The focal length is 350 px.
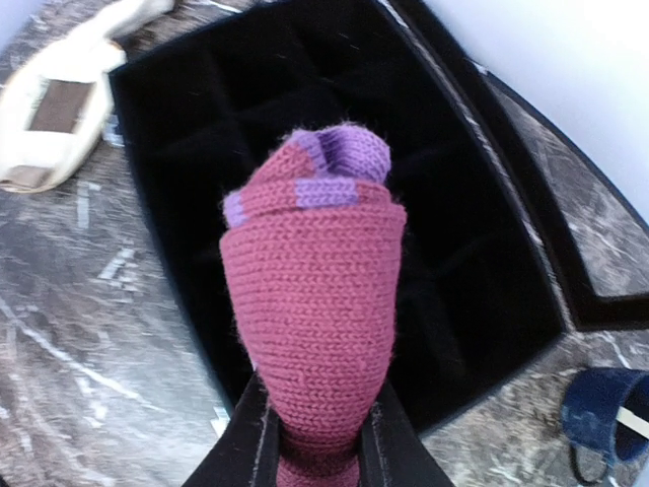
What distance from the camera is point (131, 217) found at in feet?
0.932

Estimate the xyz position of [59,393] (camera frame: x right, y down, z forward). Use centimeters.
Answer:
(-24.6, 14.4, 25.2)

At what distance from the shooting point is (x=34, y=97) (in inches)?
11.46

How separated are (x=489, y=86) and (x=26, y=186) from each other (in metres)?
0.410

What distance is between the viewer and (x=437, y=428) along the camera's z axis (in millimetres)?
193

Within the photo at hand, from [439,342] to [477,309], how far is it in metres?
0.066

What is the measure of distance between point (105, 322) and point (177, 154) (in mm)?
162

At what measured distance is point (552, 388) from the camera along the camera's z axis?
273mm

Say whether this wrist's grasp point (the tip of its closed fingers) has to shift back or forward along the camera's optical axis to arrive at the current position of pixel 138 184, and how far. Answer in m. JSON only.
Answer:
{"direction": "forward", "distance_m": 0.131}

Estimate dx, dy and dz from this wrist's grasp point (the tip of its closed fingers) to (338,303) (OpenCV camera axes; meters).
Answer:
(0.003, -0.020, -0.024)

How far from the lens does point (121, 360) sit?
26.3cm

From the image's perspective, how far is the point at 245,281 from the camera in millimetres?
61

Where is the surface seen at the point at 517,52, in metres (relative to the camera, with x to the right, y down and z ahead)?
(0.215, -0.203, 0.286)

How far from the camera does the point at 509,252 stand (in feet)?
0.792

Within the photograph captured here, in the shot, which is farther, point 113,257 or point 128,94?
point 113,257

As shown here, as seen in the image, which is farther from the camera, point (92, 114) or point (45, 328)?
point (92, 114)

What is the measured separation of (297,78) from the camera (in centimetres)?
28.6

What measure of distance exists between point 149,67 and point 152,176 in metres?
0.099

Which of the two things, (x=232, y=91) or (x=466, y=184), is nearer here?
(x=466, y=184)

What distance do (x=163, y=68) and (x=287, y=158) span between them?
0.265m

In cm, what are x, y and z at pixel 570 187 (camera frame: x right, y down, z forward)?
(28.3, -6.3, 31.0)

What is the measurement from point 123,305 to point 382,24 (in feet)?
1.089

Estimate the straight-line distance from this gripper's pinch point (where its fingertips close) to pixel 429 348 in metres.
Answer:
0.188

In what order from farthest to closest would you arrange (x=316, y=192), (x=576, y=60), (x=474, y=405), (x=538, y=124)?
1. (x=538, y=124)
2. (x=576, y=60)
3. (x=474, y=405)
4. (x=316, y=192)

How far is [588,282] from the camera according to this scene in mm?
197

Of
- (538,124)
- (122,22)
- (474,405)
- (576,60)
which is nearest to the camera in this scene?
(474,405)

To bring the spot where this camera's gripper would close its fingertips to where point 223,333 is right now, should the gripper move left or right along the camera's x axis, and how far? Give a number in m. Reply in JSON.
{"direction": "left", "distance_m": 0.066}
